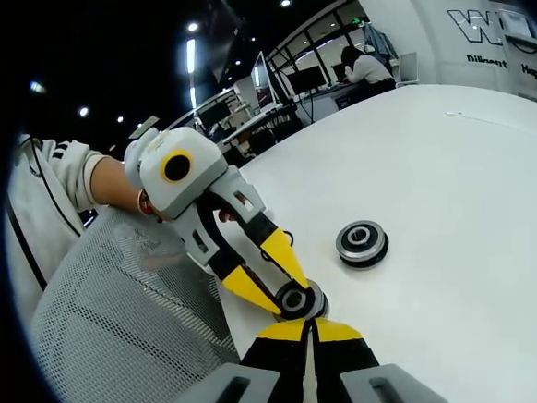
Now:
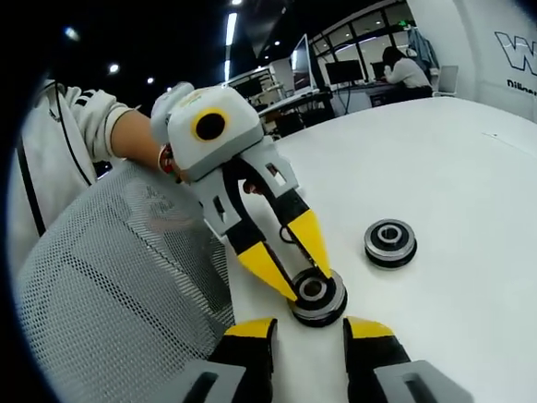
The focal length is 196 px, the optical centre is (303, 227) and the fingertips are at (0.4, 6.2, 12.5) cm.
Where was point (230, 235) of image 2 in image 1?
[212, 264]
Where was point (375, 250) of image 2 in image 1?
[348, 254]
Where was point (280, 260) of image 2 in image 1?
[262, 278]
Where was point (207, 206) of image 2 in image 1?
[187, 241]
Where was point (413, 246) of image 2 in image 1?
[384, 242]
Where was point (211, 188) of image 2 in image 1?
[189, 223]
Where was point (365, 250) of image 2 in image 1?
[339, 255]
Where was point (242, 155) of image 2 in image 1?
[211, 188]
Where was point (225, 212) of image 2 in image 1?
[204, 243]
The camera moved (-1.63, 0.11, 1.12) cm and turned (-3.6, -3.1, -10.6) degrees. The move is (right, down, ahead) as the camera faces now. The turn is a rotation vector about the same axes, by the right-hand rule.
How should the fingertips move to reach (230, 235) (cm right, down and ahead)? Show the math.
In image 1: (212, 264)
Lens distortion: too large to triangulate
Depth by eye ≈ 13.5 cm
Right of the camera ≈ -5.3 cm
Down from the camera ≈ 0.6 cm
Offset = (right, down, depth) − fingertips = (-5.3, 0.6, 13.5) − (0.4, 6.2, 12.5) = (-5.7, -5.6, 1.0) cm
If I closed now, would that point be between the fingertips? no
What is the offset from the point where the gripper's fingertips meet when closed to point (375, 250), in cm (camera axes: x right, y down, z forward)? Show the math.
In image 1: (348, 254)
Lens distortion: too large to triangulate
Depth by eye ≈ 14.0 cm
Right of the camera ≈ 5.5 cm
Down from the camera ≈ 1.8 cm
Offset = (right, down, depth) − fingertips = (5.5, 1.8, 14.0) − (0.4, 6.2, 12.5) = (5.1, -4.4, 1.5) cm
If I closed now, would that point be between the fingertips? no
